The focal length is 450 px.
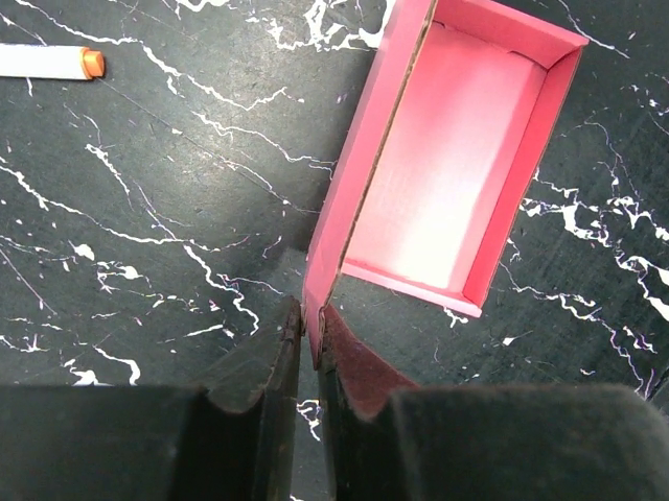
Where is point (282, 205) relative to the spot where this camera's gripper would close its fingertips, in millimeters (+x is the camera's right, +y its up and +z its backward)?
(-16, 41, -66)

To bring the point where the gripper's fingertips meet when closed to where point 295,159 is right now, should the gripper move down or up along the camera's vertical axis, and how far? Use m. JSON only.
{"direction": "up", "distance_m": 0.062}

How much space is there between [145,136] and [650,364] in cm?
29.9

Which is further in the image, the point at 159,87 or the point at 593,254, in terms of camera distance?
the point at 593,254

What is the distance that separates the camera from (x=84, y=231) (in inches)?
7.89

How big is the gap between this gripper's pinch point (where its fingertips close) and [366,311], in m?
0.086

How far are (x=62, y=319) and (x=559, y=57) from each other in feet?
0.847

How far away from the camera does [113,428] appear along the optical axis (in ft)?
0.102

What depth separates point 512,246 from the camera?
0.787 feet

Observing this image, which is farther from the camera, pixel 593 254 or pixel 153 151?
pixel 593 254

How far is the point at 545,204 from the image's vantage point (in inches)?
9.45

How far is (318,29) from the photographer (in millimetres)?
208

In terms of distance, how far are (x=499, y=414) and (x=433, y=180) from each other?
19.6 centimetres

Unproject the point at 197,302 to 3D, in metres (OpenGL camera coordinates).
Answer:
(-0.066, -0.025, -0.214)

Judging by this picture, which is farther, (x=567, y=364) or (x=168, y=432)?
(x=567, y=364)

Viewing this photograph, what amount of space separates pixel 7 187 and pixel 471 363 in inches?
9.50

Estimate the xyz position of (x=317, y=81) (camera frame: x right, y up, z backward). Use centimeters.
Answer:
(-0.8, 7.9, -21.1)

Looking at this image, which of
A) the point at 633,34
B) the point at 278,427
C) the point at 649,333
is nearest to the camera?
the point at 278,427

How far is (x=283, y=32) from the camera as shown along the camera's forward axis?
20.5cm

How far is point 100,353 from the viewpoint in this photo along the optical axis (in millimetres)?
209

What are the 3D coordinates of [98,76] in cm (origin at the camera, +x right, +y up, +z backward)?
(-10.3, 7.6, -19.3)

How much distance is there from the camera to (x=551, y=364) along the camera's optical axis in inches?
9.99

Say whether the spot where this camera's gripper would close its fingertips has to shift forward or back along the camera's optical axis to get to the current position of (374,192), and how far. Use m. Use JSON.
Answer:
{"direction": "forward", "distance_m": 0.069}

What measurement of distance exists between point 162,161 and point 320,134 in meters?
0.074

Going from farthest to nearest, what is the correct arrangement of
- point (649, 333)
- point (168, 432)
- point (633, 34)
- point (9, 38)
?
point (649, 333)
point (633, 34)
point (9, 38)
point (168, 432)

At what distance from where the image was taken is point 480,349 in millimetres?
245

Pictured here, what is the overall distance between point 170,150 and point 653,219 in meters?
0.256
